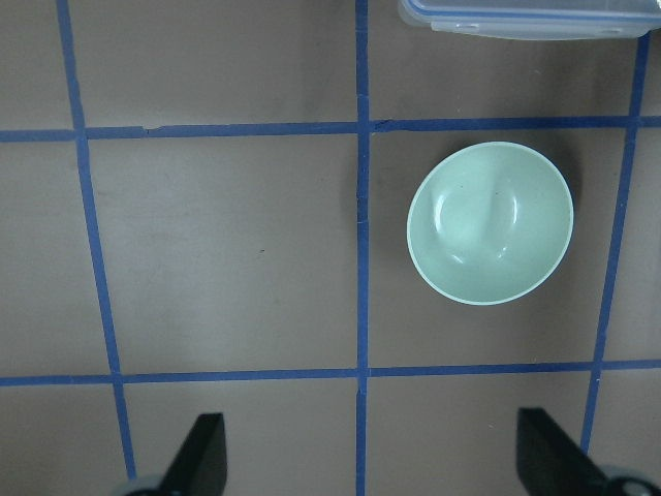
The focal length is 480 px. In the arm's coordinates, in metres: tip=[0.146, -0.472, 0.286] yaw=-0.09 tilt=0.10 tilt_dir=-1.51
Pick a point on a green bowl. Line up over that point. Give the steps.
Green bowl: at (490, 224)
Spot straight below the gripper: (341, 245)
Error right in the picture ≈ 0.137 m
Error up in the picture ≈ 0.016 m
Picture right, in the arm's axes = (cos(yaw), sin(yaw)) = (cos(-0.09), sin(-0.09)) = (0.996, -0.090)
Picture up, in the arm's axes = (-sin(yaw), cos(yaw)) = (0.090, 0.996)
Move = error right × picture right + error up × picture up = 0.137 × (0.996, -0.090) + 0.016 × (0.090, 0.996) = (0.138, 0.004) m
Goal = tip + move = (0.146, -0.472) + (0.138, 0.004) = (0.284, -0.468) m
Length of the move = √(0.138² + 0.004²) = 0.138 m
Already lined up (within 0.02 m)? 0.138 ≥ 0.02, so no
